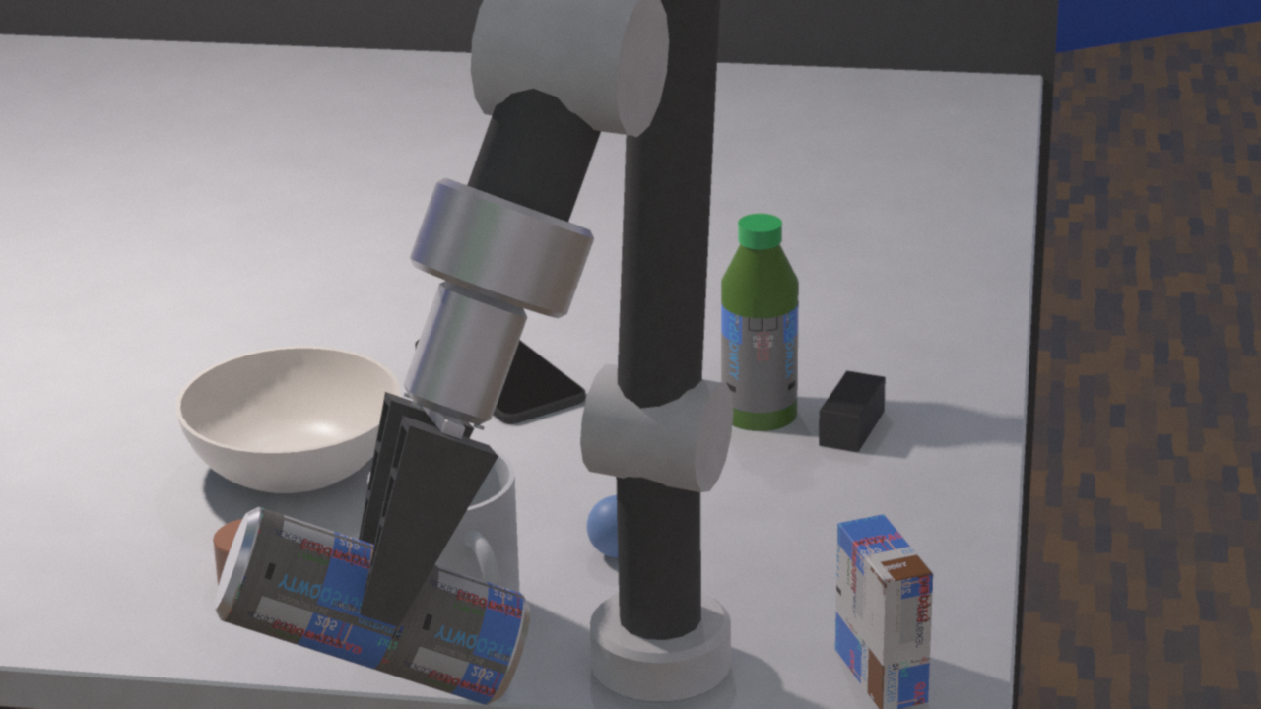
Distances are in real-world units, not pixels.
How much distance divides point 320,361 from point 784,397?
322 millimetres

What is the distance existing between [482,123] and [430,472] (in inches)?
48.74

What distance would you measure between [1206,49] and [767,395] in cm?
295.1

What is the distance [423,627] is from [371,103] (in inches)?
50.23

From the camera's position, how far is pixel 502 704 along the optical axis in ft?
5.284

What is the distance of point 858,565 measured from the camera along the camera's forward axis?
1589mm

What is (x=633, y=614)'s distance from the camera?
1.602 metres

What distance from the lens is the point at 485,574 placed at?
159.8 cm

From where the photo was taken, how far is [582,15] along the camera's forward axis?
1191 mm

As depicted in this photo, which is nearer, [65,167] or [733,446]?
[733,446]

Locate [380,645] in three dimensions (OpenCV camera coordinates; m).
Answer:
(-0.110, 0.129, 1.211)

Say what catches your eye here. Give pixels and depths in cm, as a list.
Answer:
- box (884, 612): 156.2 cm

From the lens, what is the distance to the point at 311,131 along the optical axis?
2379 millimetres

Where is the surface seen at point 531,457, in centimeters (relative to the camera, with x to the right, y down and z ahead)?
(-6.7, 7.0, 186.7)

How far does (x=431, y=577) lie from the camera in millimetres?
1223

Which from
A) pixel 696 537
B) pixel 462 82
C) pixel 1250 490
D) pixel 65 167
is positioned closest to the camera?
pixel 696 537

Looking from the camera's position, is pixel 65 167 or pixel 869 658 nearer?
pixel 869 658

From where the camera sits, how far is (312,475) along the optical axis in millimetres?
1788
